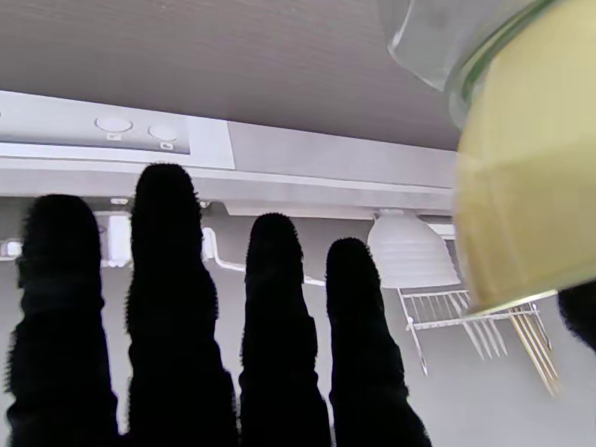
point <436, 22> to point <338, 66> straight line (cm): 24
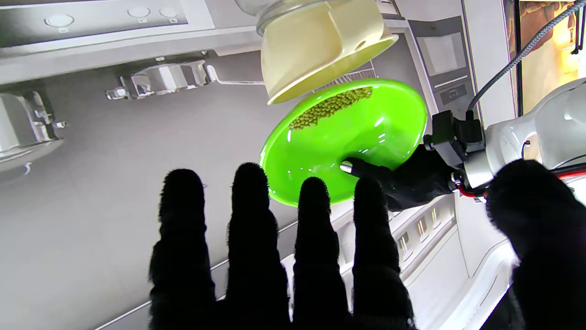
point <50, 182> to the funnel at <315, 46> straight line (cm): 40
